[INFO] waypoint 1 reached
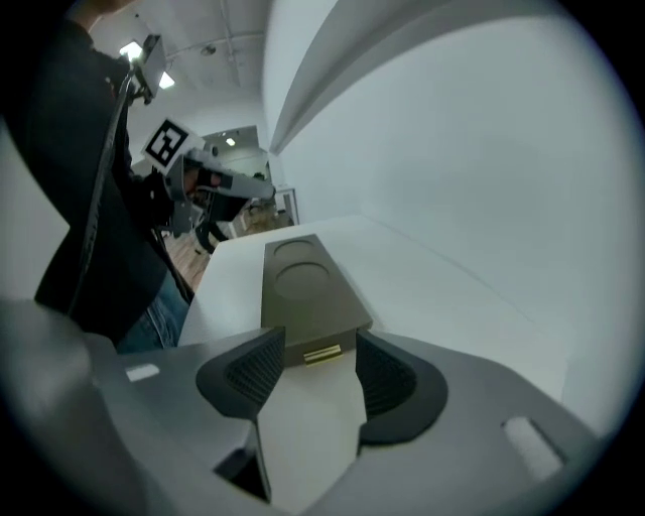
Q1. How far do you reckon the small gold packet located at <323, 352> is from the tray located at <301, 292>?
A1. 77 millimeters

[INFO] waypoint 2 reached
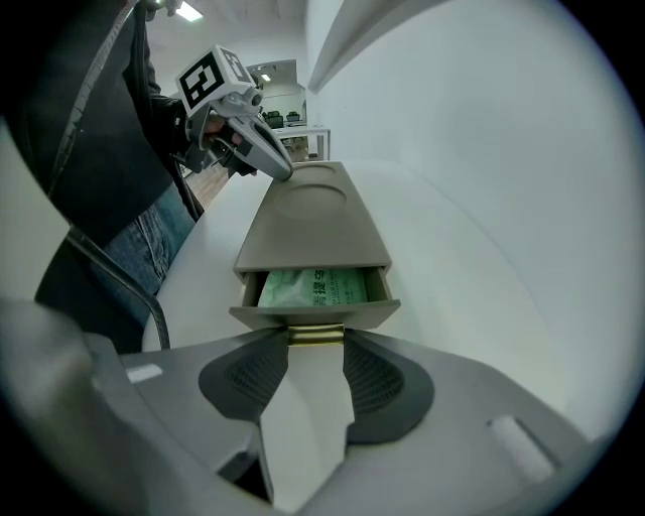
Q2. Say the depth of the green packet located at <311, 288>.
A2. 116 millimeters

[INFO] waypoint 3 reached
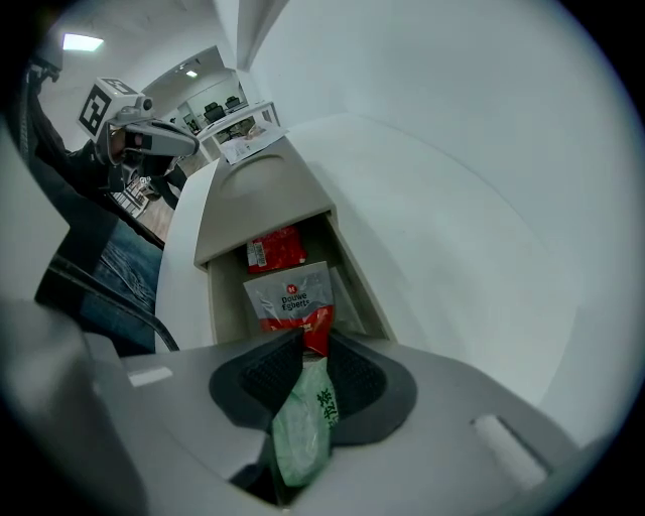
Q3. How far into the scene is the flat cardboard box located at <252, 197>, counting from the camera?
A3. 124 millimeters

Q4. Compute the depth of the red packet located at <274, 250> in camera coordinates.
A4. 147 millimeters

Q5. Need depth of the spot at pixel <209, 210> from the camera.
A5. 130 millimeters

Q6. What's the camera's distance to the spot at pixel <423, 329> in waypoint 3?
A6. 109 millimeters

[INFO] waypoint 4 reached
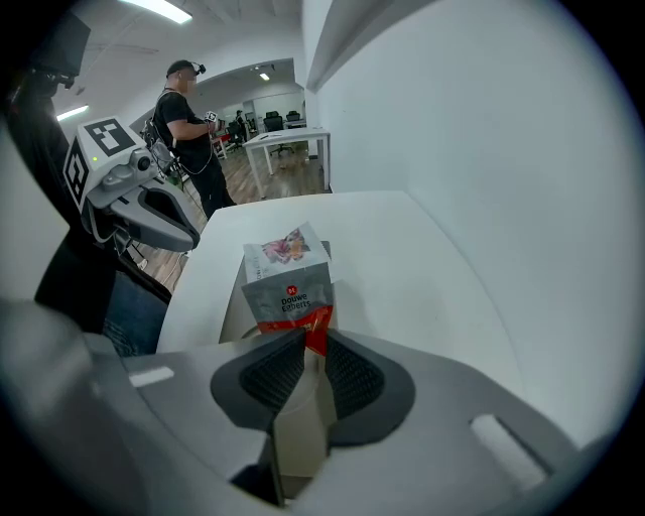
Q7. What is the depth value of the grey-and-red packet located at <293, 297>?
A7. 112 millimeters

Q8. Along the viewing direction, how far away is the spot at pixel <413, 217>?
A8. 340 millimeters

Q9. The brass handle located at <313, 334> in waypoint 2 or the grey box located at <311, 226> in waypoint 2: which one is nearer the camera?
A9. The brass handle

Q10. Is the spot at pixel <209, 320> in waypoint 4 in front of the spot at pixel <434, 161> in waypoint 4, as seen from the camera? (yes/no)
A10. Yes

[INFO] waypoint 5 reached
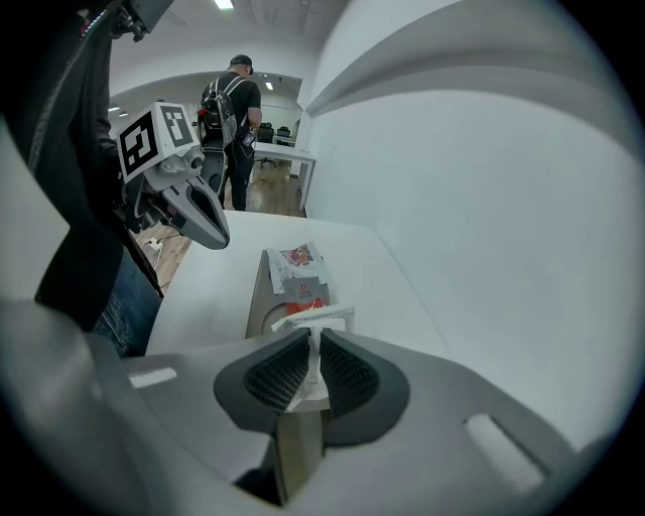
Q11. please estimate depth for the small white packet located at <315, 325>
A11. 120 millimeters

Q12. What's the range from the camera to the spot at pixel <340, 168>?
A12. 1008 millimeters

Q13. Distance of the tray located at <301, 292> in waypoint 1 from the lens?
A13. 193 millimeters

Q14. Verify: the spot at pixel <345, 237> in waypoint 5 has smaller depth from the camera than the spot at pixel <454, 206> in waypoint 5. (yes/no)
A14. No

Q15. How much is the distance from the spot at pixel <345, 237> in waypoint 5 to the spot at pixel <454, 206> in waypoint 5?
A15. 331 millimeters

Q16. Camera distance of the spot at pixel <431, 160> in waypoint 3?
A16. 211 millimeters

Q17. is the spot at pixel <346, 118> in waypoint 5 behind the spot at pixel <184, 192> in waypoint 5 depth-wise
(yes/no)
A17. Yes

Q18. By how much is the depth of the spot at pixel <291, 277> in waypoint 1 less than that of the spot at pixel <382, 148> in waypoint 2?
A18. 376 millimeters

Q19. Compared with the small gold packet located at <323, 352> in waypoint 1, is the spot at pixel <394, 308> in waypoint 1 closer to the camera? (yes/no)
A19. No

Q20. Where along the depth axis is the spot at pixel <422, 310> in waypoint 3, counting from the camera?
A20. 116 millimeters

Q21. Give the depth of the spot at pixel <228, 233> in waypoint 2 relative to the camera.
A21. 239 millimeters

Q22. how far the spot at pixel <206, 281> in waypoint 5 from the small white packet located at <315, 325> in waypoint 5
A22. 264 millimeters

